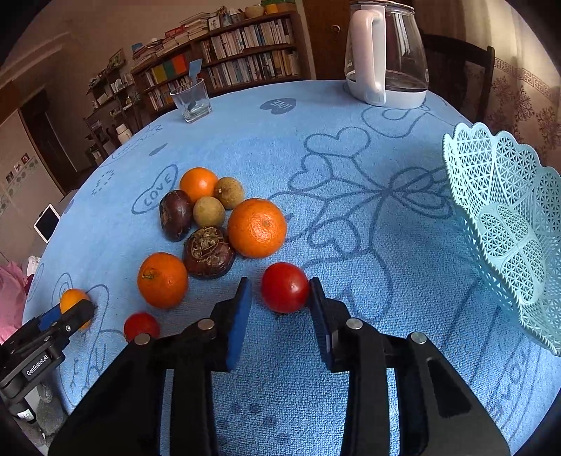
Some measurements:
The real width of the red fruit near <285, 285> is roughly 26 millimetres.
